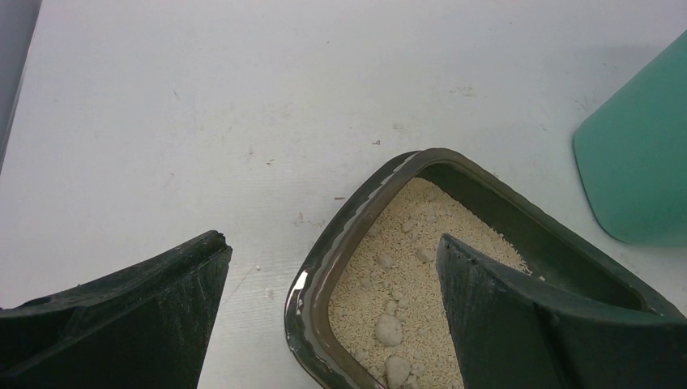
Query: Compared with the spot now at the image centre, does the mint-green plastic bin at [630, 138] slip out of the picture earlier or later when the camera turns right?
Result: later
Query: In standard image coordinates, is the x value of the mint-green plastic bin at [630, 138] greater than half the image width?
Result: yes
Query: For the slowest grab of the litter box at [564, 259], should the gripper parked at the left or right edge of the picture be used?
Result: left
Query: If the gripper is at the image centre, which way, right or left, must it move in the image to get away from the litter box at [564, 259]?
Result: left
